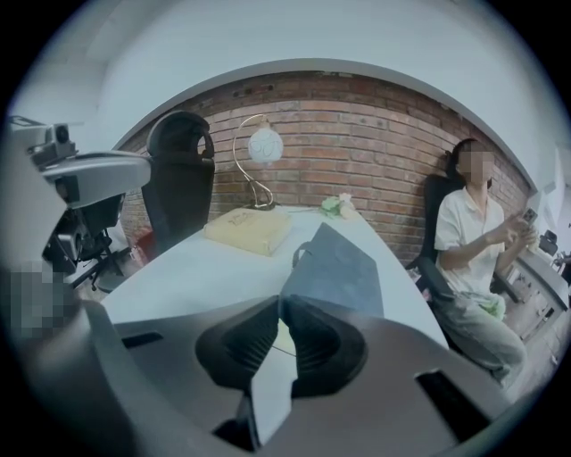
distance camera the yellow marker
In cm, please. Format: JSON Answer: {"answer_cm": null}
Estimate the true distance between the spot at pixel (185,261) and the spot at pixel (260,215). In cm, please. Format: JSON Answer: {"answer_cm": 24.3}
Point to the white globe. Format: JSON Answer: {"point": [265, 147]}
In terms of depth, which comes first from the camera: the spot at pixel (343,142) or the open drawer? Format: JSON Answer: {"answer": null}
